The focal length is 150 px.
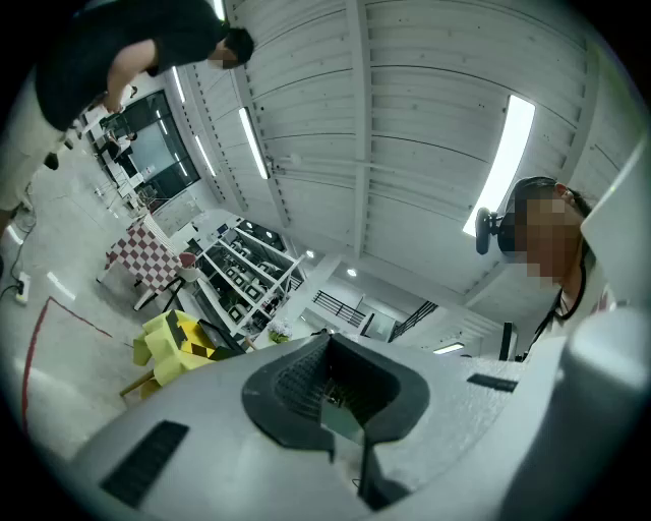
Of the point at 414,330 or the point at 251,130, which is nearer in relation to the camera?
the point at 251,130

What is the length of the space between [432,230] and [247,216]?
5084 millimetres

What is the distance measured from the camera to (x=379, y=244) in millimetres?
2676

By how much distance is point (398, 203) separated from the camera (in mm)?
1926

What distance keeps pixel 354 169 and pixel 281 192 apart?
189.4 centimetres

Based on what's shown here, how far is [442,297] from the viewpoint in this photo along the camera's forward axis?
2313mm

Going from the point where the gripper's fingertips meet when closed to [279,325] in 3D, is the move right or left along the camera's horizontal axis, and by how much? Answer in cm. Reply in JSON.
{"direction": "left", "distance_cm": 25.6}

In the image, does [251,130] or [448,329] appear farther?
[448,329]

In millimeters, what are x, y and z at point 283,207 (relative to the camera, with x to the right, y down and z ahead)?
(-1025, -1228, 3503)

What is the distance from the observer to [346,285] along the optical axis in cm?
905.3

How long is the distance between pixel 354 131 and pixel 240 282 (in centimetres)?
284.4

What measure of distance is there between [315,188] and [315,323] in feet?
27.368

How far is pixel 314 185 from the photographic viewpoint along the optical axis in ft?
8.395

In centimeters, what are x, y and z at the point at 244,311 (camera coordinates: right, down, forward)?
(-125.6, 82.7, 213.7)

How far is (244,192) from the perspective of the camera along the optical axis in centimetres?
417.0

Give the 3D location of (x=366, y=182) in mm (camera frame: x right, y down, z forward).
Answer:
(532, -996, 1866)

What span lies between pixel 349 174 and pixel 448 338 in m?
4.640

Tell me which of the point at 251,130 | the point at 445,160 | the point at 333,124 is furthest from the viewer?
the point at 251,130

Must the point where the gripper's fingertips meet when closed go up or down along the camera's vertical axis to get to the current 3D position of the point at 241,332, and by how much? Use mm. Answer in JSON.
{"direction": "down", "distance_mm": 1013}

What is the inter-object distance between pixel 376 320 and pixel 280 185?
7.952 metres

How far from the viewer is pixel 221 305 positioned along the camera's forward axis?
2193 millimetres

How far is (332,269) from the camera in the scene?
9.976ft

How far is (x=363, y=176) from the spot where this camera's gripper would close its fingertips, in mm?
2002

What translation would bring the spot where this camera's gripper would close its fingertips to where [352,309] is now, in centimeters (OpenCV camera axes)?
(146.3, 284.0, 818.0)

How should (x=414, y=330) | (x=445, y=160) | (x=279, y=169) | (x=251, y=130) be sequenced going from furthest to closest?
(x=414, y=330)
(x=279, y=169)
(x=251, y=130)
(x=445, y=160)

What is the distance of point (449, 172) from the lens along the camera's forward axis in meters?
1.279

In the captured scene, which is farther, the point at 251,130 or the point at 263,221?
the point at 263,221
